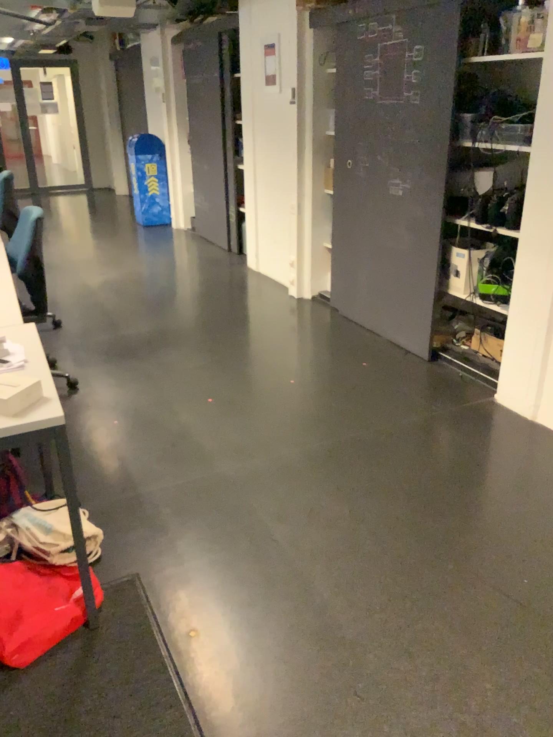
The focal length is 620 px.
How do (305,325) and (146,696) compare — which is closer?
(146,696)

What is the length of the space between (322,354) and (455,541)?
1.81 m

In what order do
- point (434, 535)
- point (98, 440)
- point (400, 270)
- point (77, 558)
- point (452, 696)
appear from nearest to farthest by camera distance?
point (452, 696) < point (77, 558) < point (434, 535) < point (98, 440) < point (400, 270)

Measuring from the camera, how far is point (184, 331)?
424 centimetres

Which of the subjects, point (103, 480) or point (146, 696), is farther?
point (103, 480)

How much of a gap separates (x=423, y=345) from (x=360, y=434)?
1024 millimetres

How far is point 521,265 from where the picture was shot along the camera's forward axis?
2930mm

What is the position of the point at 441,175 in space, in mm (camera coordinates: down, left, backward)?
(-989, -884, -3297)

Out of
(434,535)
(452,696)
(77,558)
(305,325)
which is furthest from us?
(305,325)

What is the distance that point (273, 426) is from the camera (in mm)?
3008

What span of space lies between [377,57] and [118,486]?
278cm

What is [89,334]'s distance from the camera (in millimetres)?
4234

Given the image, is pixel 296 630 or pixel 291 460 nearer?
pixel 296 630

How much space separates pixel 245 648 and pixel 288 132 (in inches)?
148

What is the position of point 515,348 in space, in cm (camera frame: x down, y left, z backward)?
(-6, -117, -300)

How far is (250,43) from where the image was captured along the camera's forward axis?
4586 millimetres

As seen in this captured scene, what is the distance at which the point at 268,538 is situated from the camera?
87.7 inches

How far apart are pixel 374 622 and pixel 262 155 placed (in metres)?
3.97

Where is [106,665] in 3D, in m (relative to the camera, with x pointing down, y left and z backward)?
(0.85, 0.47, -1.73)

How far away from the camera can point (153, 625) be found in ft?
6.09

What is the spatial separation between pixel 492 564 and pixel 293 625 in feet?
2.35

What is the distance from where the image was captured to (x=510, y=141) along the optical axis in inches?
119

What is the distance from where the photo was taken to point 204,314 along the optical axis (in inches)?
180
